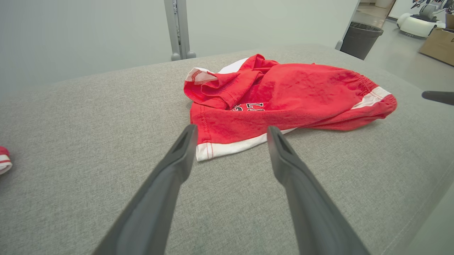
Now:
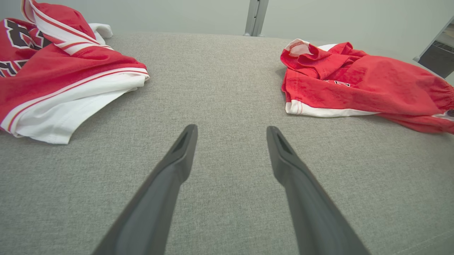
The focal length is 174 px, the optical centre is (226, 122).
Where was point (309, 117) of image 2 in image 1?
[224, 158]
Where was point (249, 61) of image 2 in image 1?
[154, 100]
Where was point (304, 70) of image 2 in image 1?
[210, 102]
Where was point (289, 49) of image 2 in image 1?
[192, 79]
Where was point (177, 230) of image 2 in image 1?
out of view
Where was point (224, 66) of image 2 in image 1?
[121, 115]
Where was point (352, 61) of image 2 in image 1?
[263, 74]
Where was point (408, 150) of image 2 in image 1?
[337, 160]
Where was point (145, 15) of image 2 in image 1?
[50, 58]
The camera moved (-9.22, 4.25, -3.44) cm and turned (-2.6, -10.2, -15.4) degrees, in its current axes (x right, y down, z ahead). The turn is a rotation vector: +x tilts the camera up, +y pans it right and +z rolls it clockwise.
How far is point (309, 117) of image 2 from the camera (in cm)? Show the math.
Same point in image 1: (224, 158)
Lens distortion: small
Corrected for the turn = (224, 158) rotated by (2.6, 10.2, 15.4) degrees = (246, 153)
Disparity in x = 246 - 309 = -63 px
Pixels from centre = 246 - 226 = 20 px
Depth = (focal length * move right - pixels from centre * move ahead) / disparity = (174 * (-9.22) - 20 * (-3.44)) / (-63) = (-1604.28 - (-68.8)) / (-63) = -1535.48 / (-63) = 24.4 cm
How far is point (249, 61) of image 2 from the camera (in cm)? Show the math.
Same point in image 1: (154, 100)
Lens distortion: small
Corrected for the turn = (154, 100) rotated by (2.6, 10.2, 15.4) degrees = (196, 80)
Disparity in x = 196 - 249 = -53 px
Pixels from centre = 196 - 226 = -30 px
Depth = (focal length * move right - pixels from centre * move ahead) / disparity = (174 * (-9.22) - (-30) * (-3.44)) / (-53) = (-1604.28 - 103.2) / (-53) = -1707.48 / (-53) = 32.2 cm
